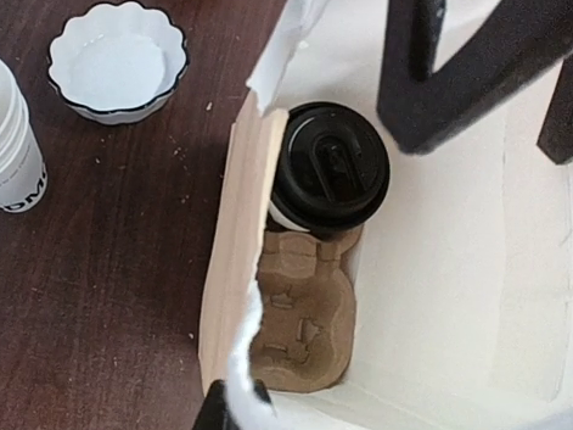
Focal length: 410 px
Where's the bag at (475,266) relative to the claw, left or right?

In this image, the bag at (475,266) sits on the gripper's right.

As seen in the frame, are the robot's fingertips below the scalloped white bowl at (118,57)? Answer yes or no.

Yes.

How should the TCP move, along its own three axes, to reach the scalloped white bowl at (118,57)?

In gripper coordinates, the offset from the fingertips to the scalloped white bowl is 12.5 cm to the left, 4.3 cm up and 36.0 cm forward.

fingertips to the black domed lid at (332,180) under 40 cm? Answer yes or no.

Yes

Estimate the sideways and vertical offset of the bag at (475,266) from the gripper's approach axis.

Aligning the claw with the bag at (475,266) in gripper coordinates takes 14.7 cm to the right and 4.8 cm down.

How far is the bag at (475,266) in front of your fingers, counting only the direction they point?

Moving straight along its axis, the tool tip reaches the level of the bag at (475,266) after 11.9 cm.

